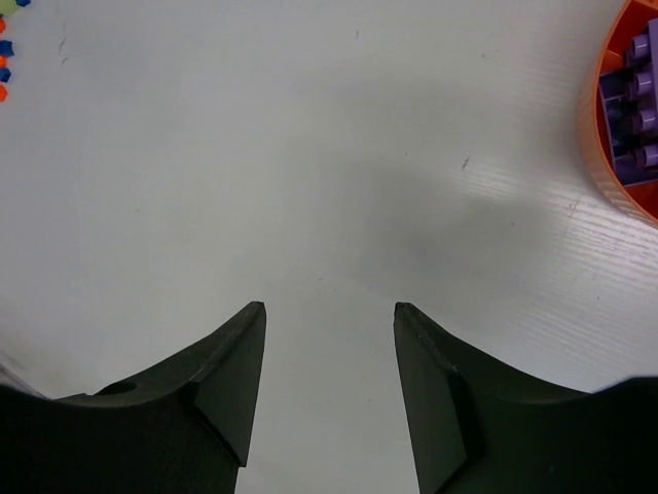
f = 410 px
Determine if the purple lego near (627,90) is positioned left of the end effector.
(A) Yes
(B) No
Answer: B
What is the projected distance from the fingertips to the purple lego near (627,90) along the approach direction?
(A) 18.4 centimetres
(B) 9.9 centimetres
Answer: B
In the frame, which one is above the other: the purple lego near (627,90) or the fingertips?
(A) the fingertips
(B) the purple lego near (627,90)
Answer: B
